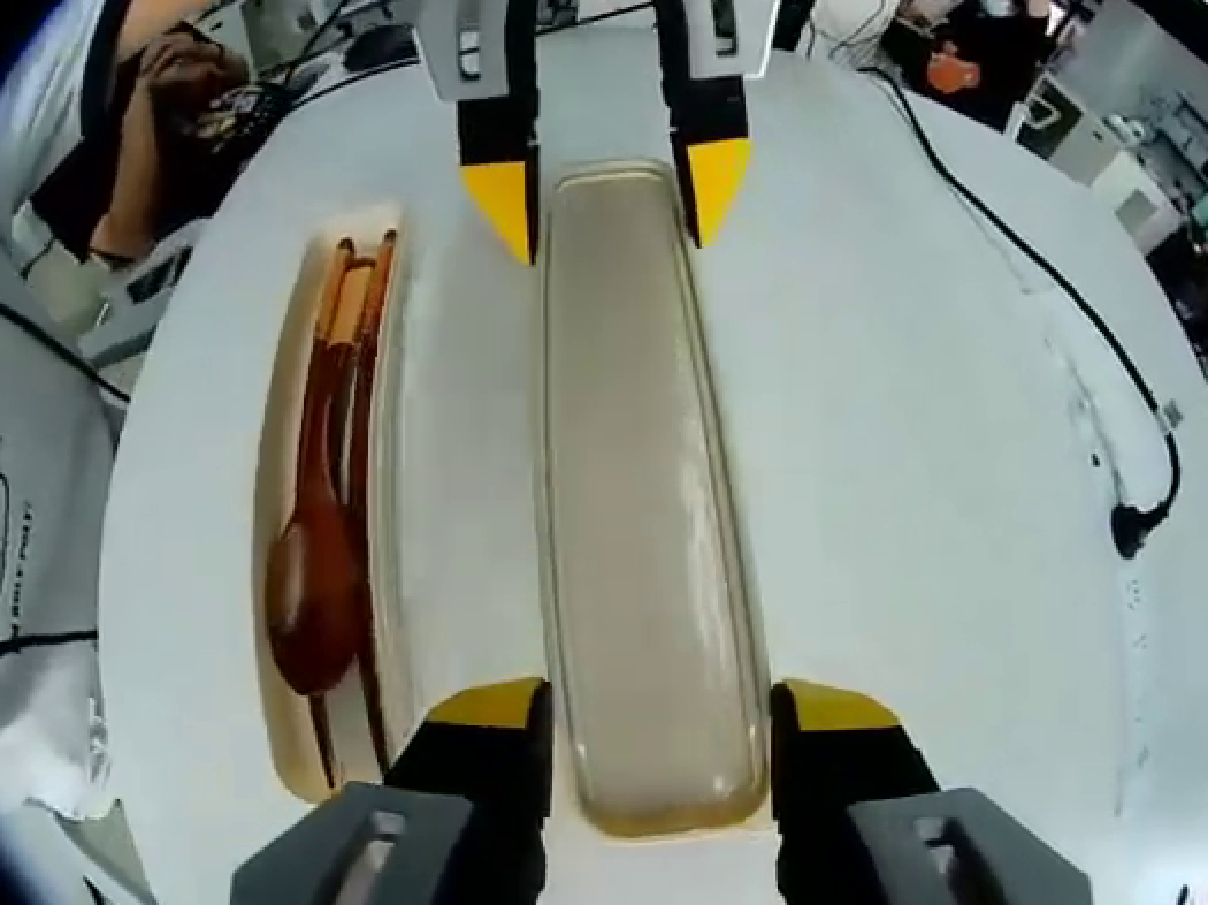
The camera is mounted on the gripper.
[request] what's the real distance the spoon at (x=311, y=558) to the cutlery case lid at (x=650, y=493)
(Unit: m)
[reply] 0.110 meters
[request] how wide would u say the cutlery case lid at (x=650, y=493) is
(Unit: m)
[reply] 0.052 meters
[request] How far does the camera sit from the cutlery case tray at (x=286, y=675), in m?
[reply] 0.103 meters
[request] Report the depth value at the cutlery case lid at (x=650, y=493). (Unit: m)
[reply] 0.135 meters
